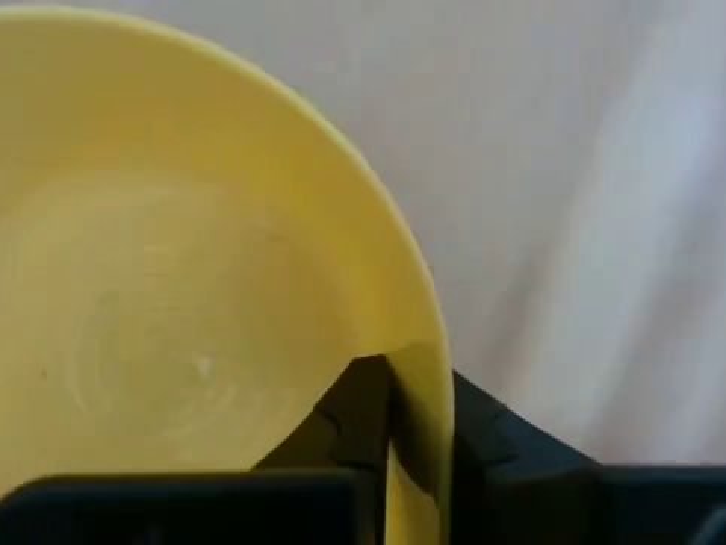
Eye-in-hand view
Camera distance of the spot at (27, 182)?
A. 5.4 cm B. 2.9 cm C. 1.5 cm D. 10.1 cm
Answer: D. 10.1 cm
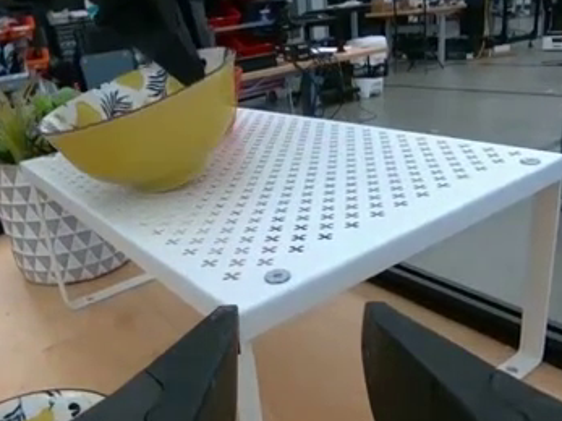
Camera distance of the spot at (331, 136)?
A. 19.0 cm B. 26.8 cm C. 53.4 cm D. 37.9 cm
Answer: D. 37.9 cm
